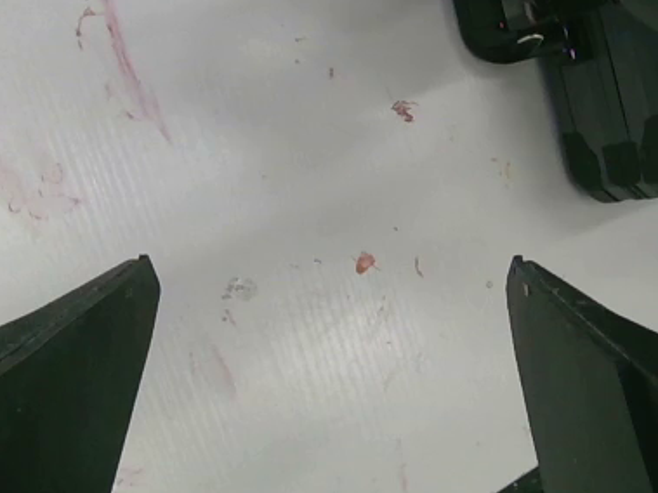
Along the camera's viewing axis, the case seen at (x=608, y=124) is 39.1 cm out.
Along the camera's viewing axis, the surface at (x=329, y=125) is 36.9 cm out.
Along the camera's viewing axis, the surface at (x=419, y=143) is 39.2 cm out.
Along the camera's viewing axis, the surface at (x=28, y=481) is 9.9 cm out.
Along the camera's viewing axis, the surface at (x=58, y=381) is 10.7 cm out.
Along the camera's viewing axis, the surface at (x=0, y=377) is 9.0 cm out.
